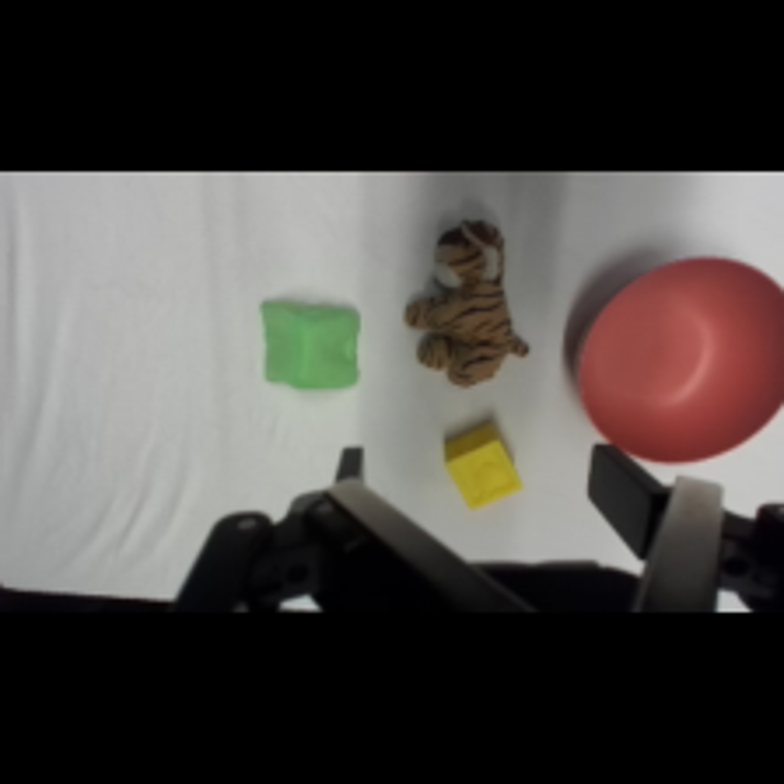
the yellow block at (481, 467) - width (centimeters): 6
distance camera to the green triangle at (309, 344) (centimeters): 38
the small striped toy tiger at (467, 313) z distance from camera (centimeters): 35
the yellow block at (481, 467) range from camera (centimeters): 40
